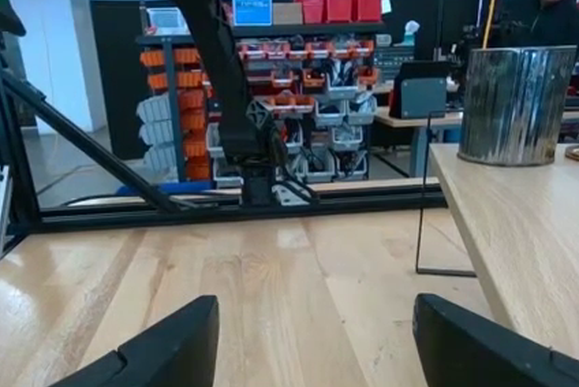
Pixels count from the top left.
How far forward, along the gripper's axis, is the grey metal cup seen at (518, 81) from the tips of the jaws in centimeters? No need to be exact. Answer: ~26 centimeters
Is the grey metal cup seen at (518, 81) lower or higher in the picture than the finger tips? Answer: Higher
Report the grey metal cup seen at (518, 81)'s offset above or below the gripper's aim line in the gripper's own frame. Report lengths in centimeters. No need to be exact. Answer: Up 5 centimeters
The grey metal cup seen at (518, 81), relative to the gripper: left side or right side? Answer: Right
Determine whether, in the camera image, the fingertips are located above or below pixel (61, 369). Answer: Above
